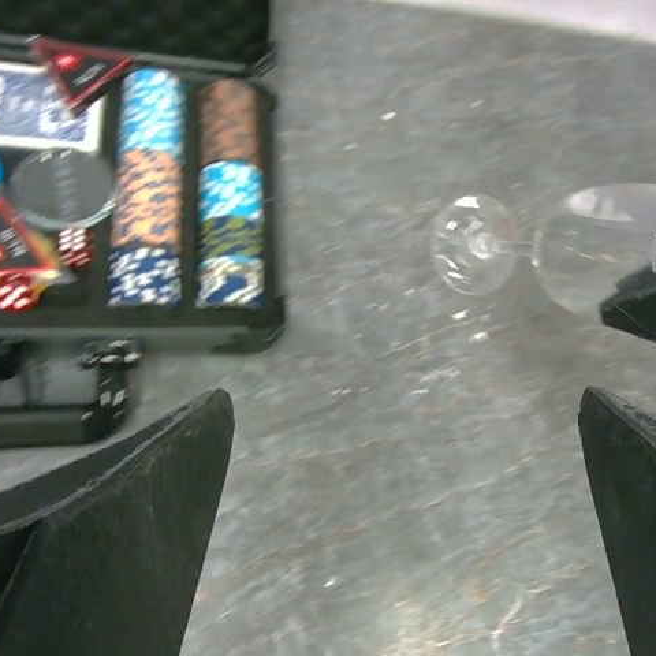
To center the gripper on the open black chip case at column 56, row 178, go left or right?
Left
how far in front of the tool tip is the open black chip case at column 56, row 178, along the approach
23.1 cm
